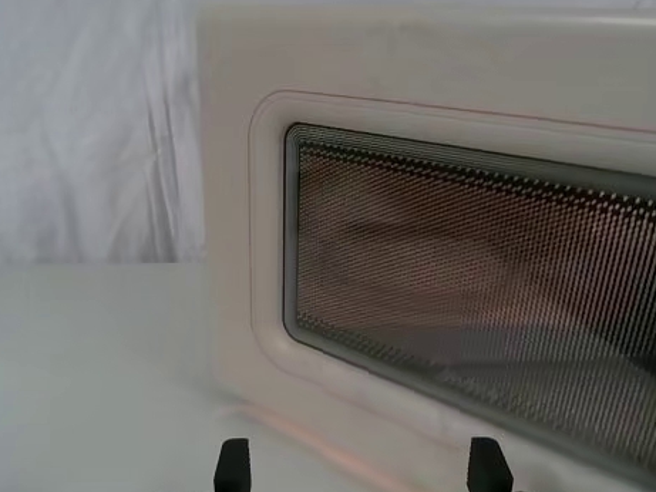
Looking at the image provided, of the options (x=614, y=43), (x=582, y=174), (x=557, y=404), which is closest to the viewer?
(x=614, y=43)

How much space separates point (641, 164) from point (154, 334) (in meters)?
0.391

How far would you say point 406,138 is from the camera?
0.272 m

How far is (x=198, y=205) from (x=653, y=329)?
544 mm

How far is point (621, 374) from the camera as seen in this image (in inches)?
9.53

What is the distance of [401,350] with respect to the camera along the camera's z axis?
308mm

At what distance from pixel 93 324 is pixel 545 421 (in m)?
0.384

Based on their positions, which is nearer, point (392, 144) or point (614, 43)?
point (614, 43)

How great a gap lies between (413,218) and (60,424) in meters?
0.273

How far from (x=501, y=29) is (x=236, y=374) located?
26.1 cm

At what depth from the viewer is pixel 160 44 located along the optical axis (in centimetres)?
61.8

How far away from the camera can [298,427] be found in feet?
1.213

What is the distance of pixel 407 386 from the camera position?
0.311 meters

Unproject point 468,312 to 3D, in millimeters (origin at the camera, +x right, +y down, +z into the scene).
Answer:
(70, 33, 280)

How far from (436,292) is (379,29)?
13.0cm

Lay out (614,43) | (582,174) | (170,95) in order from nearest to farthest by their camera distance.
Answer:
1. (614,43)
2. (582,174)
3. (170,95)

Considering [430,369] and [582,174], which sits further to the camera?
[430,369]

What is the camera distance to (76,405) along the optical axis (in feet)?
1.276

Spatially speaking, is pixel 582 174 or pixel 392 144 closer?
pixel 582 174

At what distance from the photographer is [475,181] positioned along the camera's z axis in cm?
25.9

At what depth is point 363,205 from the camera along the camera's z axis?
0.979ft

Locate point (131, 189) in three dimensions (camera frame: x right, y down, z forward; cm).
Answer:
(-23.2, -6.6, 66.6)

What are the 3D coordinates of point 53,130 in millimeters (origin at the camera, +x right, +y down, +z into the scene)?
(-309, -130, 634)
